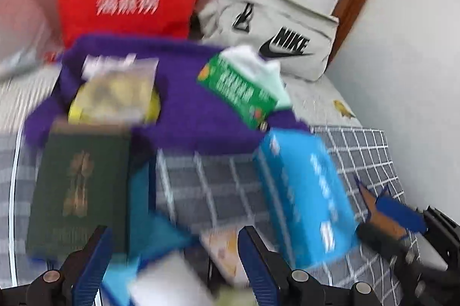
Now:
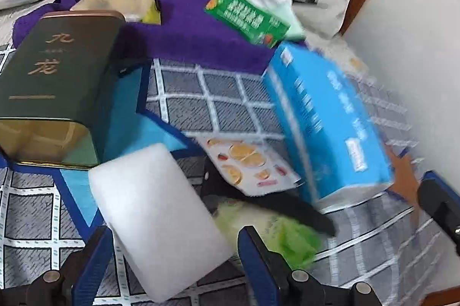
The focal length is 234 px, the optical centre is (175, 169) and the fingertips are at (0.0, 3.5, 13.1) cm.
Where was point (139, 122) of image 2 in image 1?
[153, 223]
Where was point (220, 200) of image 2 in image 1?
[221, 286]
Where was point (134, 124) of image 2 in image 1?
[149, 225]
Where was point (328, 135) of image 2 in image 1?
[305, 225]
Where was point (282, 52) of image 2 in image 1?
[271, 141]
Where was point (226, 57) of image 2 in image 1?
[221, 146]
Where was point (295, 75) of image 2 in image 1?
[281, 164]
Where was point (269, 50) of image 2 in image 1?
[259, 133]
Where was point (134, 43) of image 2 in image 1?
[140, 143]
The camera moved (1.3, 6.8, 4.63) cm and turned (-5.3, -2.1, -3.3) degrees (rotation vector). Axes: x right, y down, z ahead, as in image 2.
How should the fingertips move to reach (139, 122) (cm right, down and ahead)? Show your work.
Match in image 1: (153, 223)
Lens distortion: small
With the camera's turn undone = (153, 223) rotated by (5.3, 2.1, 3.3) degrees = (160, 199)
Shift in y = 199 - 122 = 77 px
Pixels from centre = 199 - 169 = 30 px
Depth = (focal length * move down - pixels from centre * move ahead) / shift = (234 * 6.8 - 30 * 4.63) / 77 = (1591.2 - 138.9) / 77 = 1452.3 / 77 = 18.9 cm
Right of the camera = (x - centre x) * depth / focal length = (139 - 175) * 18.9 / 234 = -2.9 cm
Down from the camera = (y - centre y) * depth / focal length = (122 - 169) * 18.9 / 234 = -3.8 cm
From the fingertips = (right, down, depth) - fingertips = (-2.9, -3.8, 18.9) - (0.0, 3.5, 13.1) = (-2.9, -7.3, 5.8) cm
Would closing now pinch that exact spot? no
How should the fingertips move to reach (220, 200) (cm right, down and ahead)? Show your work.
Match in image 1: (221, 286)
Lens distortion: too large to triangulate
Depth by eye ≈ 14.3 cm
Right of the camera = (x - centre x) * depth / focal length = (220 - 175) * 14.3 / 234 = 2.8 cm
Down from the camera = (y - centre y) * depth / focal length = (200 - 169) * 14.3 / 234 = 1.9 cm
From the fingertips = (right, down, depth) - fingertips = (2.8, 1.9, 14.3) - (0.0, 3.5, 13.1) = (2.8, -1.6, 1.2) cm
Would closing now pinch that exact spot? no
